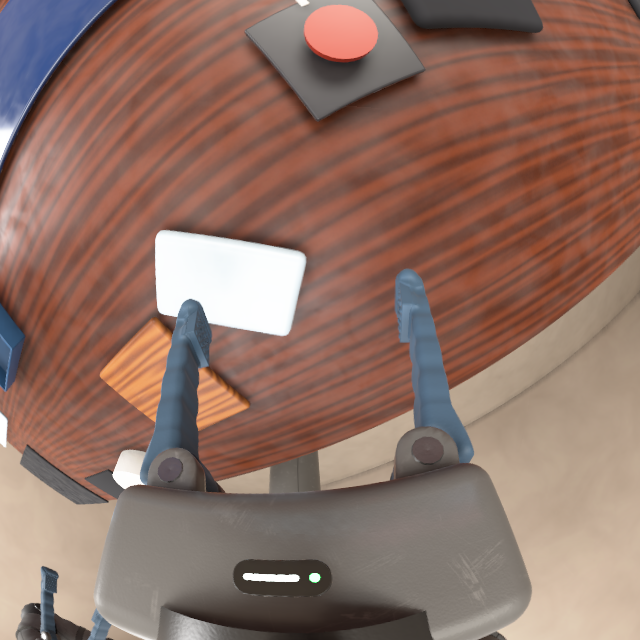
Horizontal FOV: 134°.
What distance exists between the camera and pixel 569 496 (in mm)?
848

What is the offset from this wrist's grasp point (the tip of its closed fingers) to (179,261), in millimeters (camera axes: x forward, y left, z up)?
(8, 92, 33)

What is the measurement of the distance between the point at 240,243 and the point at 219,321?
6.8 centimetres

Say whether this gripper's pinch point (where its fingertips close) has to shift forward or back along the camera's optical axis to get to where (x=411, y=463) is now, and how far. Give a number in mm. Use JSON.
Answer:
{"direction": "back", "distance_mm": 113}

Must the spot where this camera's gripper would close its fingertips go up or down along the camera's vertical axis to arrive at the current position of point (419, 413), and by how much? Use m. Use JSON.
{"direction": "down", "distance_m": 0.043}

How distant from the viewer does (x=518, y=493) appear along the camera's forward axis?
42.85 inches

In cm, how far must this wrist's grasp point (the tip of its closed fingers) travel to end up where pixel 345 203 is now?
8.1

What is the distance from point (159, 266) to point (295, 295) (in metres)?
0.111

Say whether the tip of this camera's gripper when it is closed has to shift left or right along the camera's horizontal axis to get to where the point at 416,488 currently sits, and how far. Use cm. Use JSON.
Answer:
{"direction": "right", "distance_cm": 3.4}

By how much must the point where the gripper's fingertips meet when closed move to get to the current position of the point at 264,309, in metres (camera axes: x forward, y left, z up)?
(0.036, 0.030, -0.002)

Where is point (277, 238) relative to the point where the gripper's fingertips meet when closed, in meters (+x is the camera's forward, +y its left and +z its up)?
(0.020, 0.018, 0.050)

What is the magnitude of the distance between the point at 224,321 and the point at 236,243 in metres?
0.066

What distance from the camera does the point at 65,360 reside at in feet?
0.802

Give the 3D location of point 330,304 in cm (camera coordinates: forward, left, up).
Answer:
(22.8, -0.9, 1.3)

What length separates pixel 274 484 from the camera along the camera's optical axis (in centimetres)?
64.8

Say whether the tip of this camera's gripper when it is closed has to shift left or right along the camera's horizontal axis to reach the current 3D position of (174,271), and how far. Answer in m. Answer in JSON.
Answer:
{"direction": "left", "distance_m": 0.098}

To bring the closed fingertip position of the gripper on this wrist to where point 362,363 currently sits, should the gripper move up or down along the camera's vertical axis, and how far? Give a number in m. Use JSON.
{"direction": "down", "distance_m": 0.054}

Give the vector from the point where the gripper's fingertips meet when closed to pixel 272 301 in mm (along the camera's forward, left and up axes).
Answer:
(32, 23, 4)

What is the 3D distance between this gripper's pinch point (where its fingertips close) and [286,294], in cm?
3.3

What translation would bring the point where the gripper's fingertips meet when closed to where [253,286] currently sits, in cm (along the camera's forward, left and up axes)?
(2.4, 3.6, 1.5)
